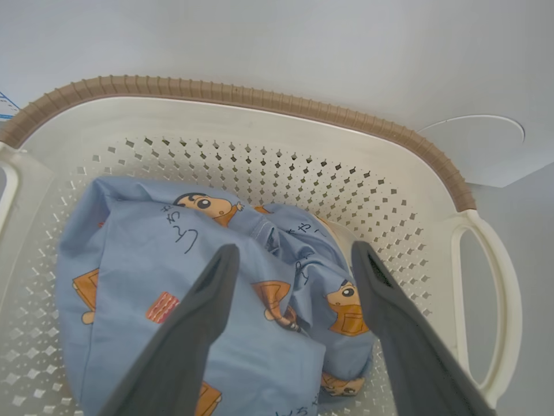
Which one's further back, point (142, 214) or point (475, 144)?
point (475, 144)
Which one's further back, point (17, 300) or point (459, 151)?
point (459, 151)
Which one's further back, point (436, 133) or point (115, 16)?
point (436, 133)
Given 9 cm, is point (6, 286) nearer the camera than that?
No.
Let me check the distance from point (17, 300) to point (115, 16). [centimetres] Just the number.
18.0
